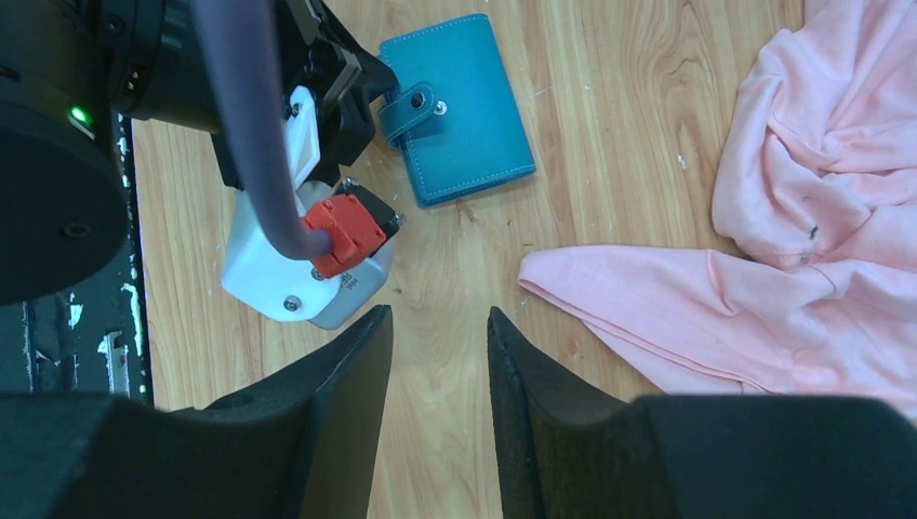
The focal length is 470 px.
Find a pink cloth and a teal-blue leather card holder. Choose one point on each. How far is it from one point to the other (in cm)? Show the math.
Pink cloth: at (791, 321), depth ≈ 26.1 cm
Teal-blue leather card holder: at (450, 121), depth ≈ 28.4 cm
Difference across the image ≈ 22.7 cm
Depth difference = 28.4 - 26.1 = 2.3 cm
Distance = √(difference across the image² + depth difference²) = √(22.7² + 2.3²) = 22.8 cm
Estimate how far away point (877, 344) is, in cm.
28.6
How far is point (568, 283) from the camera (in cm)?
28.8
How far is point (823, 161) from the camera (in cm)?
28.4
